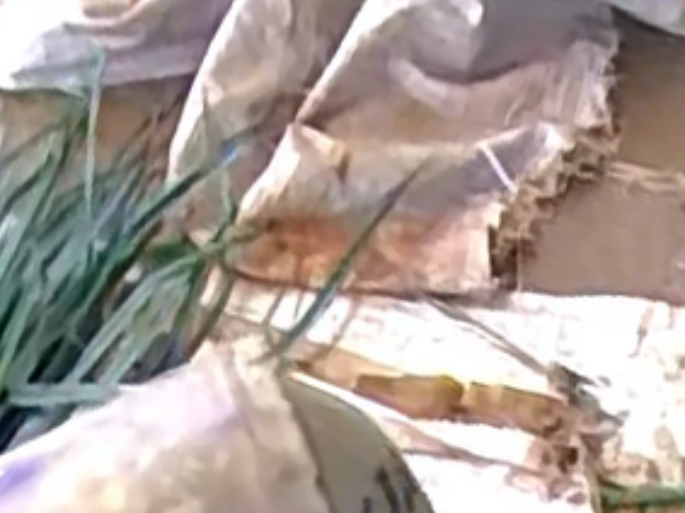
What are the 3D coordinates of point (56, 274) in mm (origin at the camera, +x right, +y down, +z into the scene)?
(-204, 13, 1055)

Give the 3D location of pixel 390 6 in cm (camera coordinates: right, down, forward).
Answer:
(3.5, -18.4, 110.1)

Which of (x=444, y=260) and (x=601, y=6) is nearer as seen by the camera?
(x=444, y=260)

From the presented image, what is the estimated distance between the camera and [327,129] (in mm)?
1076

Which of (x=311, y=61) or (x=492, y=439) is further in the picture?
(x=311, y=61)

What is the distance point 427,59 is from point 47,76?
30.7 cm

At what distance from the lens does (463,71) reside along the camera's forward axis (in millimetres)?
1122

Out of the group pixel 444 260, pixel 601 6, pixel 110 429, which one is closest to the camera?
pixel 110 429

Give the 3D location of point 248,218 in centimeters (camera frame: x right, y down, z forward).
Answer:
(-6.6, -2.6, 103.9)

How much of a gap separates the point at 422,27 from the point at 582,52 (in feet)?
0.397

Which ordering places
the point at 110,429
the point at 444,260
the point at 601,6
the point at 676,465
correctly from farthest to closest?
1. the point at 601,6
2. the point at 444,260
3. the point at 676,465
4. the point at 110,429

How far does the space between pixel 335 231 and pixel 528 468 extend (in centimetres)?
24.1

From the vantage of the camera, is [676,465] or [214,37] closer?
[676,465]

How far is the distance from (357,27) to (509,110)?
5.13 inches

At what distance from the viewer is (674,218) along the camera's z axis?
106.5 centimetres

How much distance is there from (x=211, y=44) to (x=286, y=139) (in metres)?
0.115

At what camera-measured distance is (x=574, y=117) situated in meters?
1.120

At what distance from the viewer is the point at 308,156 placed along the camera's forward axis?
1056mm

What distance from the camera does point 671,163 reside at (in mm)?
1083

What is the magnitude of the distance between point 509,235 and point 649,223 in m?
0.110

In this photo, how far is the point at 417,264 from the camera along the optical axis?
101.4 cm

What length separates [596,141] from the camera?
3.534 ft

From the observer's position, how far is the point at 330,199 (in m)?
1.058
